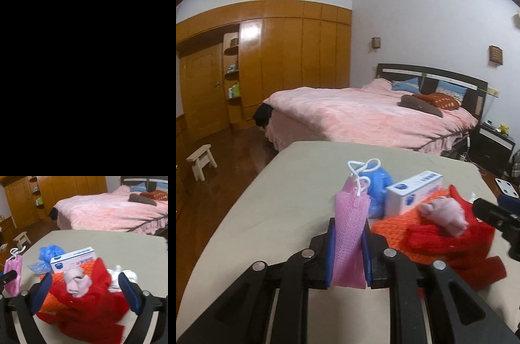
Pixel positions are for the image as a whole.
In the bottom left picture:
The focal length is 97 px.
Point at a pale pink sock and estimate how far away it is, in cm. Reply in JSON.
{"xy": [78, 281], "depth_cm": 15.2}
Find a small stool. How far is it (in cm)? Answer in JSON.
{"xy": [21, 239], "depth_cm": 152.9}
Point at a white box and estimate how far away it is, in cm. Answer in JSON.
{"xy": [72, 259], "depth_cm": 20.8}
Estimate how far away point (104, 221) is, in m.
0.58
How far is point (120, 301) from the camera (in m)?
0.14
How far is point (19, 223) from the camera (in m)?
2.89
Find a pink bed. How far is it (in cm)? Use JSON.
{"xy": [116, 212], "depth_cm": 61.6}
